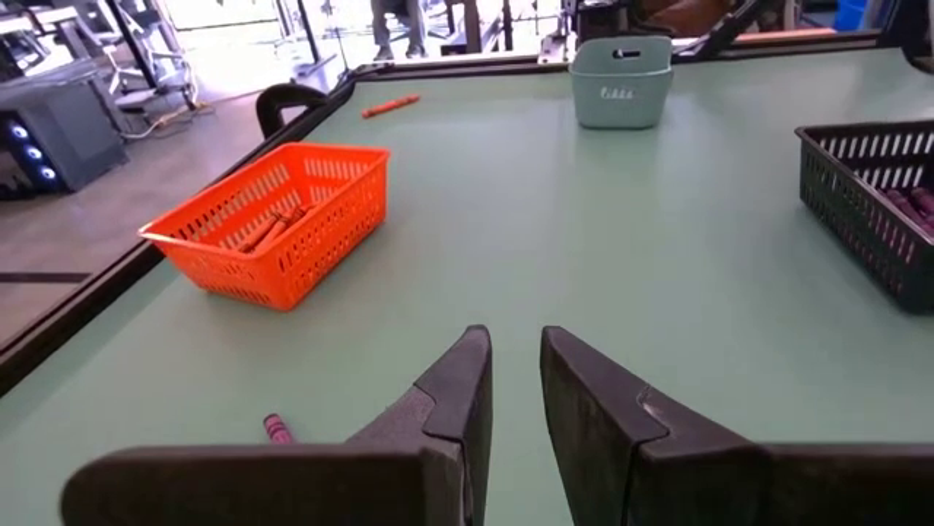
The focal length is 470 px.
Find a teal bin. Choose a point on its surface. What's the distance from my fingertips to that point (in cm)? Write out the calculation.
Where the fingertips would meet: at (515, 349), depth ~ 11.0 cm
Teal bin: at (618, 60), depth ~ 59.9 cm
Ahead = object depth - fingertip depth = 59.9 - 11.0 = 48.9 cm
Right of the fingertips ~ 17.6 cm
Down from the fingertips ~ -28.2 cm
Total distance = sqrt(ahead**2 + right**2 + down**2) = sqrt(48.9**2 + 17.6**2 + (-28.2)**2) = 59.1 cm
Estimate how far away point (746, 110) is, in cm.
54.5
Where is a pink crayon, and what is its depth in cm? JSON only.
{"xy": [278, 431], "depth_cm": 25.5}
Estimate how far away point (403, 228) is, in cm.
41.7
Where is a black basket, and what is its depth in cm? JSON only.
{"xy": [864, 159], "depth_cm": 34.5}
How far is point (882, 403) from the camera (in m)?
0.230
